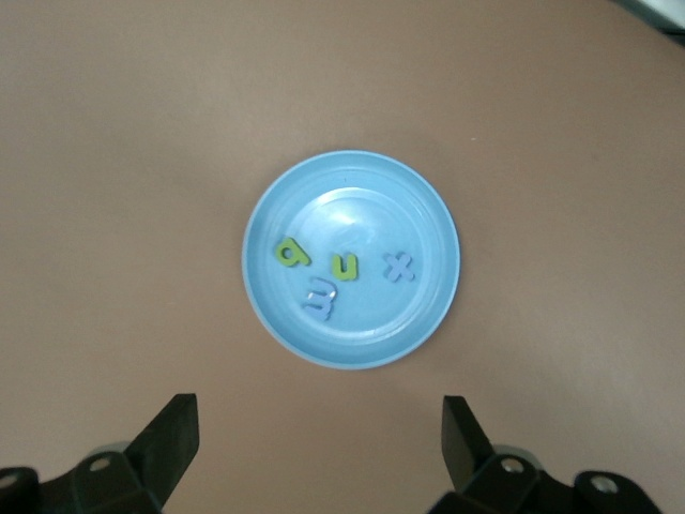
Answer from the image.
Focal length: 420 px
In this picture, the blue plate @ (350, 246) is left of the gripper or right?
For alignment with the blue plate, the direction of travel is right.

In this picture, the blue cross-shaped letter @ (398, 262) is left of the gripper or right?
For alignment with the blue cross-shaped letter @ (398, 262), the direction of travel is right.

How far in the gripper's pointing direction does the blue plate lie beyond the fingertips?
Projected onto the approach axis, the distance from the fingertips to the blue plate comes to 0.242 meters.

Along the direction of approach, how far does the blue cross-shaped letter @ (398, 262) lie ahead of the tips?
Counting only the direction the gripper points, the blue cross-shaped letter @ (398, 262) is ahead of the jaw tips by 0.231 meters.

